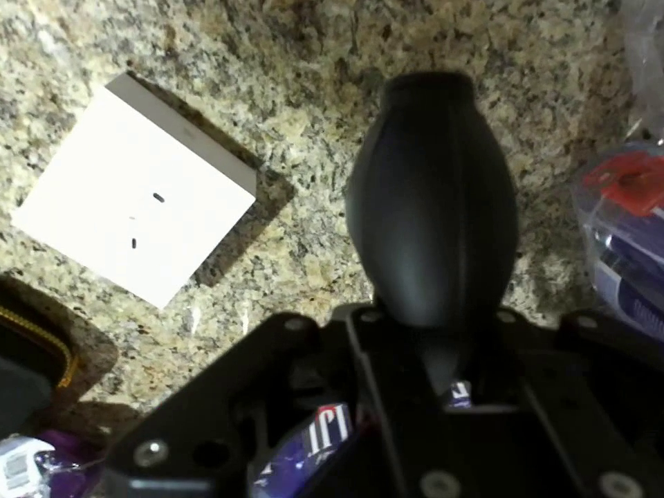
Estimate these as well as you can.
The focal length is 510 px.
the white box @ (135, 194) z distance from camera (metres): 0.285
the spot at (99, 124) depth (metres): 0.265
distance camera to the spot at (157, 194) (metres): 0.286
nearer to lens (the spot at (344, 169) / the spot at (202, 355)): spot at (344, 169)
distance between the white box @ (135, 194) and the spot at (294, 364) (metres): 0.209
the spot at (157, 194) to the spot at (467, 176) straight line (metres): 0.213
